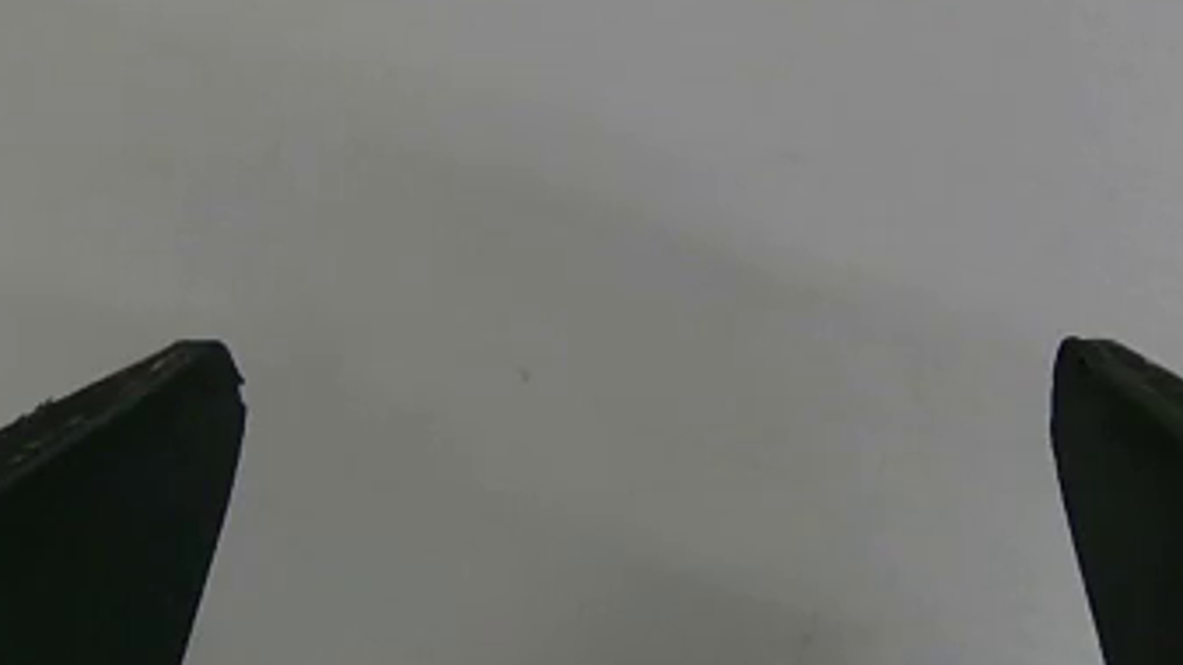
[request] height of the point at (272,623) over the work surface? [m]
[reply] 0.000
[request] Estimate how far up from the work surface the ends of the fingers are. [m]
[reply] 0.069
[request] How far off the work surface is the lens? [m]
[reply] 0.205
